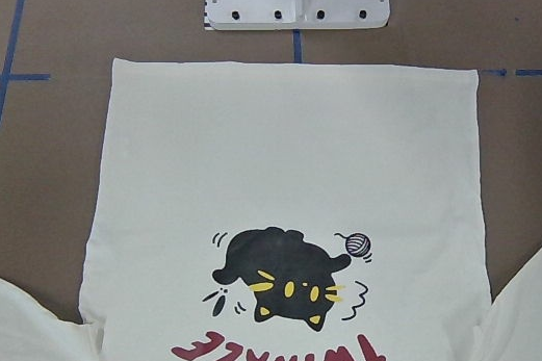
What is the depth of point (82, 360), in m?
0.81
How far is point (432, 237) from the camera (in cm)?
89.4
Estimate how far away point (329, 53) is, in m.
1.01
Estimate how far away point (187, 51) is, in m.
1.01
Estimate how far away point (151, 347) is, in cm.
82.1
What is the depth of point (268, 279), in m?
0.86
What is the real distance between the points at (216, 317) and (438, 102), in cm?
42.0
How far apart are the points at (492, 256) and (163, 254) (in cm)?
40.2
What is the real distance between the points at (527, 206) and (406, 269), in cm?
18.6
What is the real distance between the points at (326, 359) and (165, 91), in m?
0.43
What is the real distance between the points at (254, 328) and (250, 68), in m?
0.37
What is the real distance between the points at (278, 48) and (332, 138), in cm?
17.1
